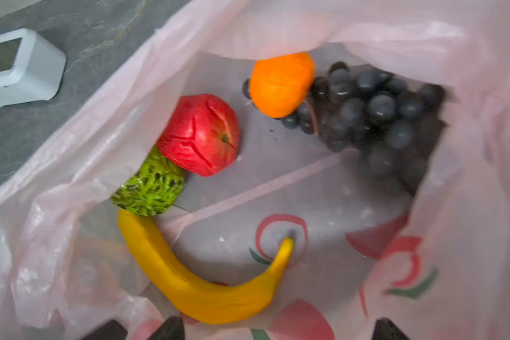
If a scanner read this picture from top to bottom, which of the bumpy green ball or the red apple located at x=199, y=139 would get scanned first?
(1) the bumpy green ball (2) the red apple
(2)
In which direction, left or right, would the bumpy green ball travel across the frame if it were taken away from the middle?
(1) left (2) right
(1)
